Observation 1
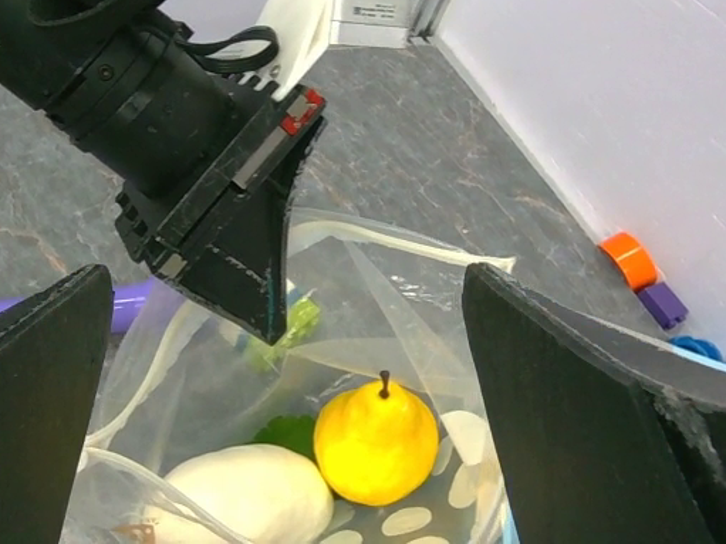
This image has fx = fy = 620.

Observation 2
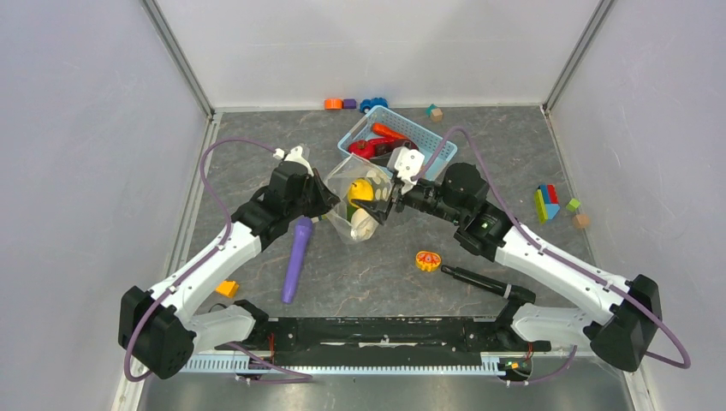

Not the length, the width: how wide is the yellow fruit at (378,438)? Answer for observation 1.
Maybe 76 millimetres.

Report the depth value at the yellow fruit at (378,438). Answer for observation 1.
I'd say 359 millimetres.

